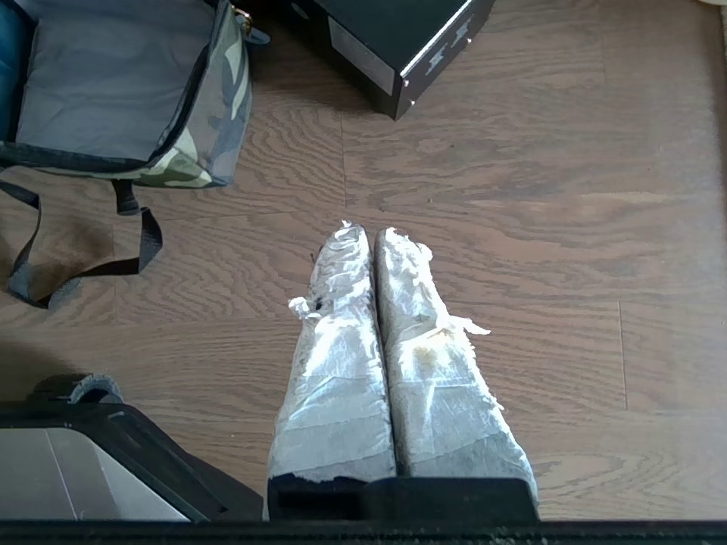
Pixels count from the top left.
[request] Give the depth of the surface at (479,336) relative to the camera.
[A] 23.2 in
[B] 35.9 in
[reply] A
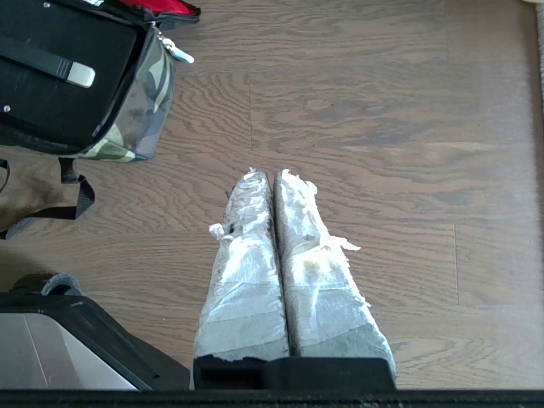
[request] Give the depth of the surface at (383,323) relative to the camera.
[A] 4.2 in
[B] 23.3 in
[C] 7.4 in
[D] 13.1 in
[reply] B
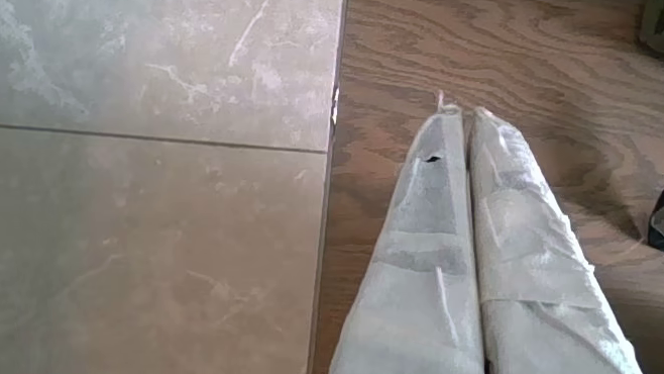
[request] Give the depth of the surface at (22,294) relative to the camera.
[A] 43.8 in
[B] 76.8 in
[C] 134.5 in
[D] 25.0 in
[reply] D
